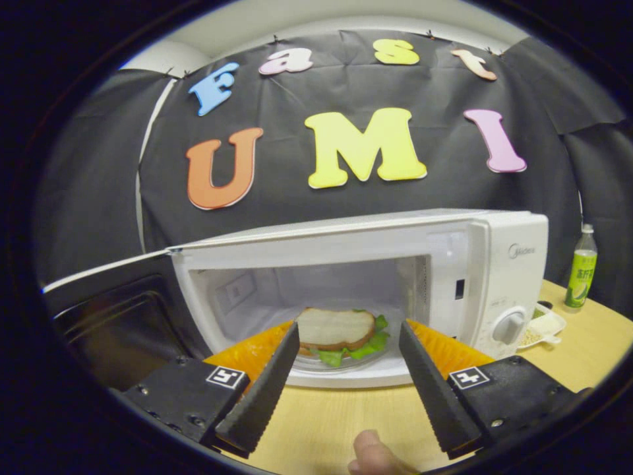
Input: Where along the depth axis is the sandwich at 337,333, counting from the camera, in cm?
Output: 28.3 centimeters
Input: Pixel 476,236 nearer to the lens than pixel 410,150?
Output: yes
Input: How much distance separates the camera from pixel 432,303, in cm?
Output: 17.7 centimeters
Input: In this image, is pixel 393,101 over 37 centimeters away from the camera?
Output: yes
Input: In this picture, how far from the camera is the microwave at 486,264, in cm?
Output: 13.0 centimeters
